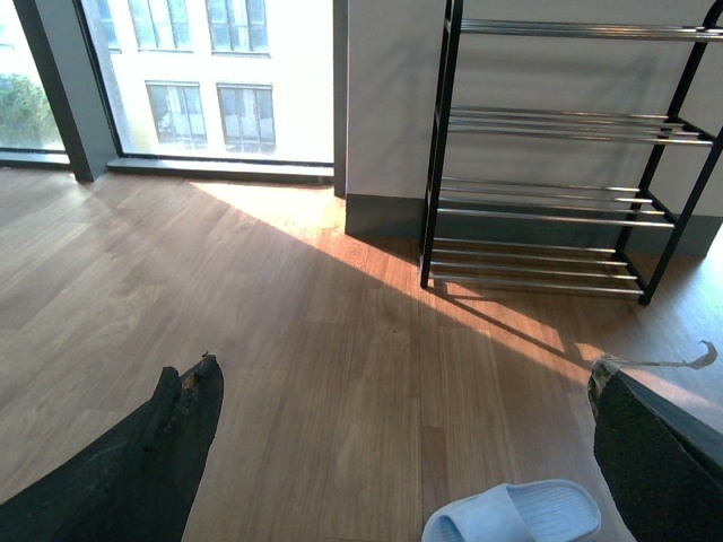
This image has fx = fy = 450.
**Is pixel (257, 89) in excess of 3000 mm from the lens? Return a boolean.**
False

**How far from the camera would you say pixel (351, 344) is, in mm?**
It's roughly 837 mm from the lens.

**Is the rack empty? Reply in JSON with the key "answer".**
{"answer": "yes"}

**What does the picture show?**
Two dark gripper fingers frame a wood-look floor with a pale slipper in front, an empty metal rack by the wall, and large windows letting in sunlight.

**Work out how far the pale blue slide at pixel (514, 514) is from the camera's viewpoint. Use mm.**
537 mm or so.

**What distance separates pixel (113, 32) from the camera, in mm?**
Around 1568 mm.

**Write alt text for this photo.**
A sunlit room with a wood-look floor, an empty rack and a single slipper, seen between gripper fingers.

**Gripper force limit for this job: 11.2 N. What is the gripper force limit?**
11.2 N

